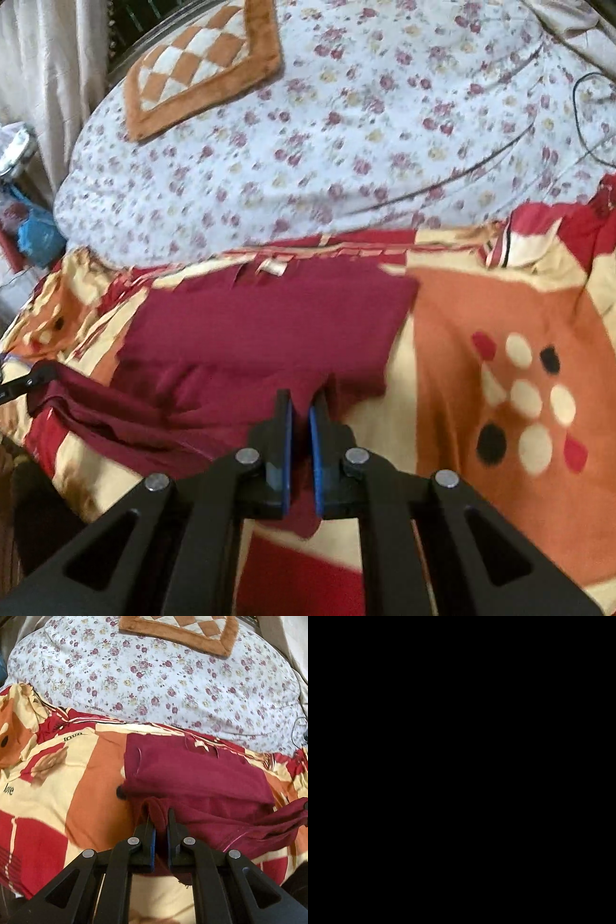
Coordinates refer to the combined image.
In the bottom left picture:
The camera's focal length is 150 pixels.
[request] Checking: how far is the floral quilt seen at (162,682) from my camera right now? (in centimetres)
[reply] approx. 40.1 centimetres
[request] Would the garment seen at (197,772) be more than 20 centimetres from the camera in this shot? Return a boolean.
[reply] true
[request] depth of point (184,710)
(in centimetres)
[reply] approx. 43.0 centimetres
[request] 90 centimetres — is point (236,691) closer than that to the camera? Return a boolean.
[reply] true
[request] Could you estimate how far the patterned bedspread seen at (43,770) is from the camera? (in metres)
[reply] approx. 0.248 metres
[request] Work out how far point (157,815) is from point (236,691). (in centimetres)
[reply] approx. 55.9 centimetres
